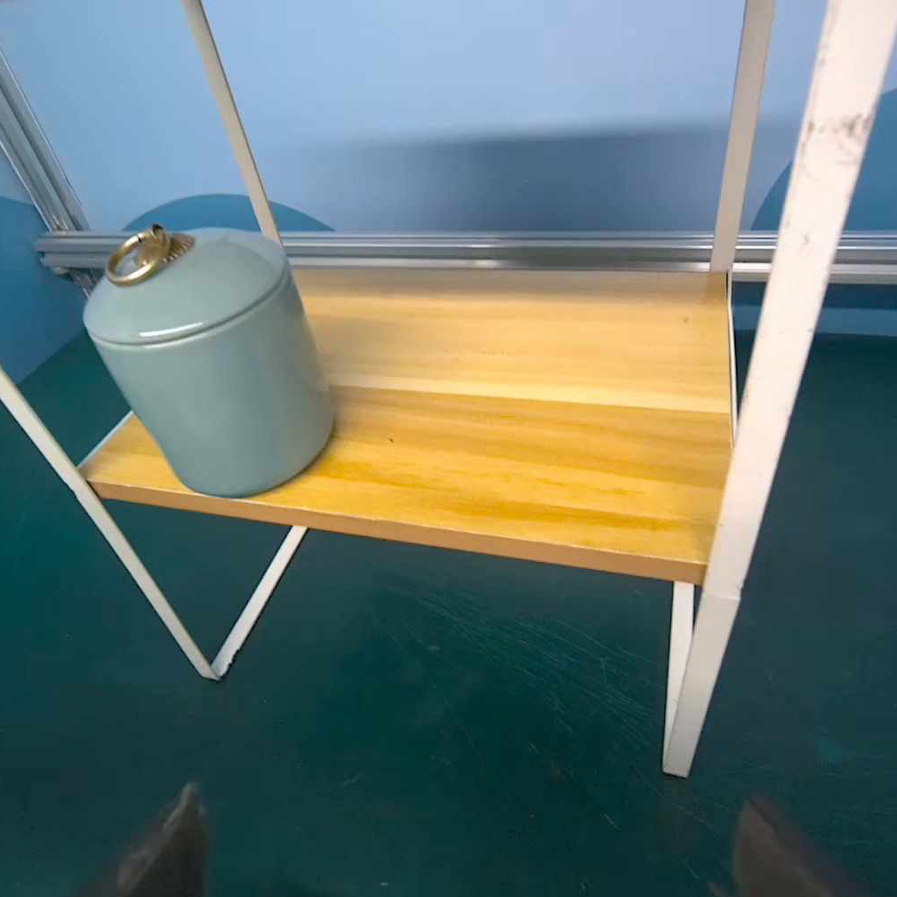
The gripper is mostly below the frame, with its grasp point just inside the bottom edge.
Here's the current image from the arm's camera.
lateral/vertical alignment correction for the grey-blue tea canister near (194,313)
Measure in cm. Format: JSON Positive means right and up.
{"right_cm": -9.7, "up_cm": 5.1}
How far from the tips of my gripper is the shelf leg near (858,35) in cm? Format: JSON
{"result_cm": 14.7}
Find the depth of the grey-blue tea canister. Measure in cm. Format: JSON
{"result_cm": 21.7}
